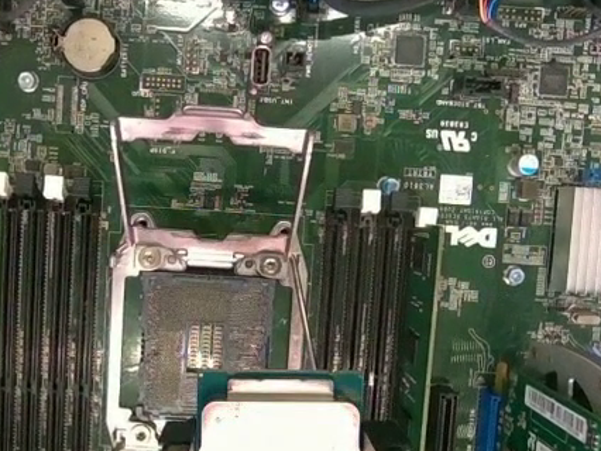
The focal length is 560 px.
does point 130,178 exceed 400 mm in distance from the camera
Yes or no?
no
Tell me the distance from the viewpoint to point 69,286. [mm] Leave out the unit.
212
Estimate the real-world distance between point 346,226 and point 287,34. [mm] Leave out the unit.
79
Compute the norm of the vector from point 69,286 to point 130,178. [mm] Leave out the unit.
49
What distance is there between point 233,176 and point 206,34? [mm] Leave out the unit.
57
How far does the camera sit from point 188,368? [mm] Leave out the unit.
216
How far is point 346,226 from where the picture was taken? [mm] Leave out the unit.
221
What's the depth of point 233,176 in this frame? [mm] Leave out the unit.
220
